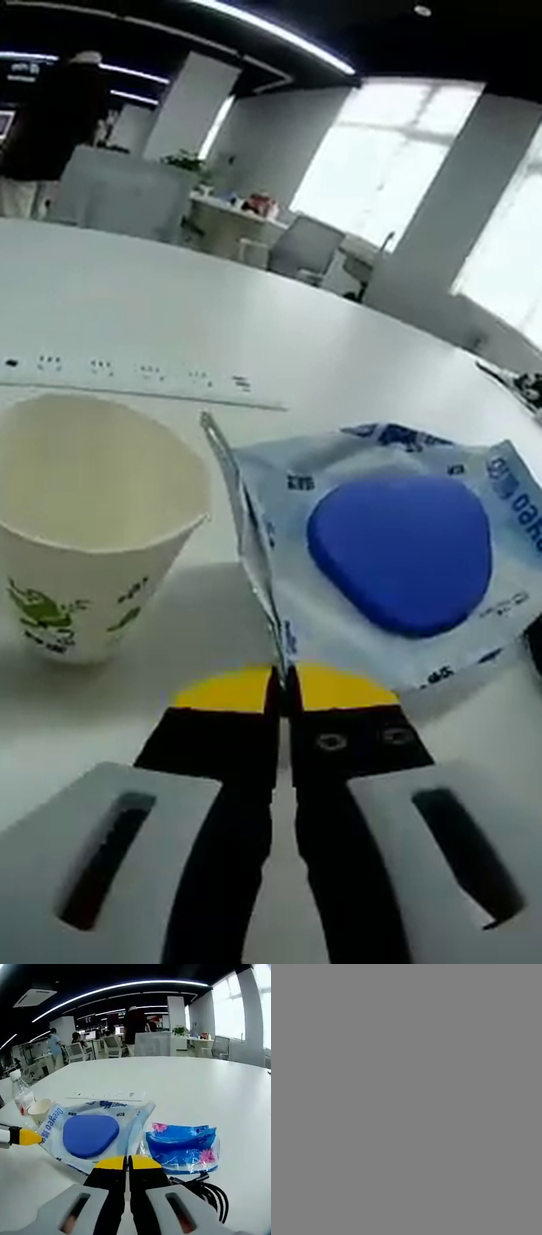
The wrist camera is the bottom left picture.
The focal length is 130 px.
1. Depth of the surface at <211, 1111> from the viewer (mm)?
296 mm.
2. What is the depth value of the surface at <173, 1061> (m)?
0.729 m.
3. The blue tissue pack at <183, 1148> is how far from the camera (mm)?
197 mm.
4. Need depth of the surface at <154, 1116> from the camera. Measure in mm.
305 mm.
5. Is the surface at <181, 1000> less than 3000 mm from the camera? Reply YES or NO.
NO.
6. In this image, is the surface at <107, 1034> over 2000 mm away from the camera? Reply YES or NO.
YES.
